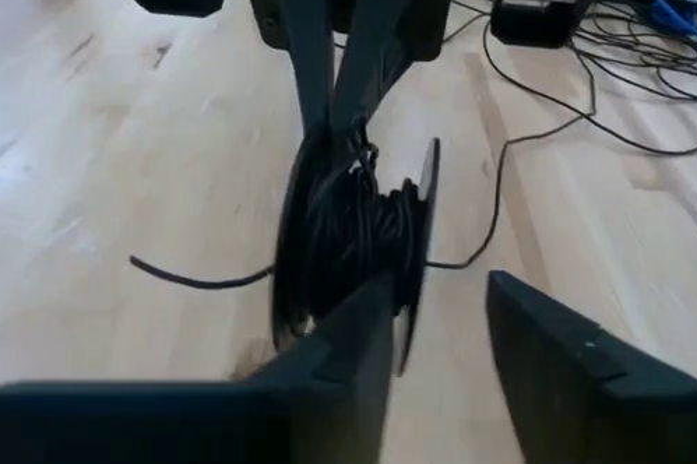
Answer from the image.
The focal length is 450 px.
**How deep is the small black round spool seen at 296,309 relative to the fingertips, in the gripper's pointing direction in millimeters? Leave out the unit.**
10

**Tell me which way, left or right, the TCP should go for the small black round spool seen at 296,309.**
left

**If I want the jaws centered on the small black round spool seen at 296,309 vertically in the wrist view, how far up or down do I go in millimeters?**
down by 11

